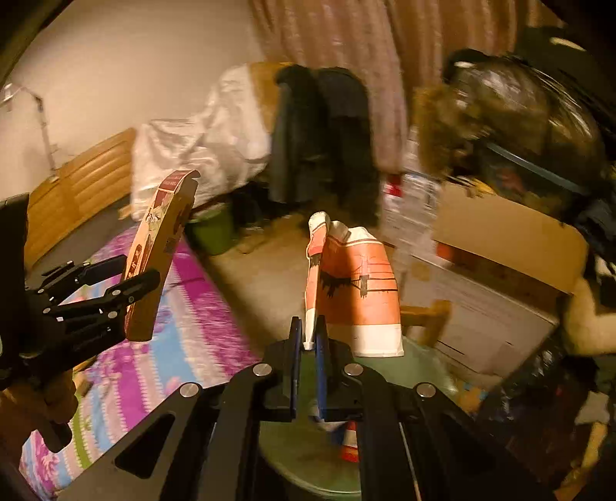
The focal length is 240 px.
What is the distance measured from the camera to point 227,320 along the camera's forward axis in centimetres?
43.4

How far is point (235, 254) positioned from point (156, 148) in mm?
900

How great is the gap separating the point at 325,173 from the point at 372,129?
1.057 feet

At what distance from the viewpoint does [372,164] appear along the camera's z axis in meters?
1.095

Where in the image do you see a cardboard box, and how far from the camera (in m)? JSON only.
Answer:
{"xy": [508, 230], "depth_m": 0.343}

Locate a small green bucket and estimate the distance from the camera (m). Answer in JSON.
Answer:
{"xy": [215, 230], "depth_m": 1.367}

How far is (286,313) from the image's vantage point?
3.555 feet

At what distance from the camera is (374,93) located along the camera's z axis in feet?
2.801

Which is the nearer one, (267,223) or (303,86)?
(303,86)

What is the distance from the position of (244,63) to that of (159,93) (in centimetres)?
77.0

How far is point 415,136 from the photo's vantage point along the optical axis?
2.222 ft

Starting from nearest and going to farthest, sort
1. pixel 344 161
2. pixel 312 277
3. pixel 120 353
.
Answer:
pixel 312 277 < pixel 120 353 < pixel 344 161

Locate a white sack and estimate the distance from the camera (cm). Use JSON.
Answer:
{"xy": [200, 146], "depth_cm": 126.0}

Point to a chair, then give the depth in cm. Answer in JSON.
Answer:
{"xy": [319, 135], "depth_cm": 98.4}

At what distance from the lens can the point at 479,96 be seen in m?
0.249

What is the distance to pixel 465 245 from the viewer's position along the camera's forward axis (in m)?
0.415

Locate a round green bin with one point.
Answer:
[300, 454]

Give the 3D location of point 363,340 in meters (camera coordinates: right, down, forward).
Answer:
(0.031, 0.043, 0.125)

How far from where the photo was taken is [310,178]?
1.141 metres

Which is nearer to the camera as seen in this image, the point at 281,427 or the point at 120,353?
the point at 281,427

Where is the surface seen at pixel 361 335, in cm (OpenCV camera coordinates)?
(3.0, 4.0, 12.6)

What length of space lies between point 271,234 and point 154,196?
141.9cm
